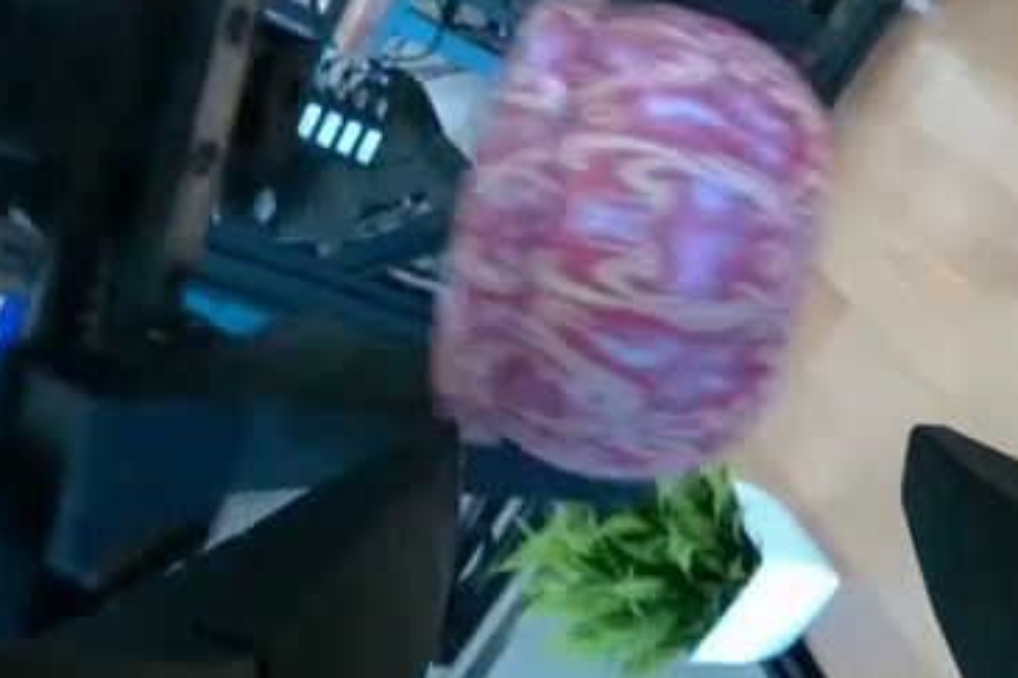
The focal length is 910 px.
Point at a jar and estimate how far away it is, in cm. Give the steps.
Position in the image: (626, 232)
Edges: (567, 469), (696, 15)
Size in the image = √((696 − 567)² + (469 − 15)²) = 472 px
True size ≈ 6.1 cm
Distance from the camera = focal length × true size ÷ size in the image = 910 × 6.1 ÷ 472 = 11.8 cm
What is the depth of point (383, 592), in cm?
8.0
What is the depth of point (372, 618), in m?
0.078
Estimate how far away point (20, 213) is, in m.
0.117
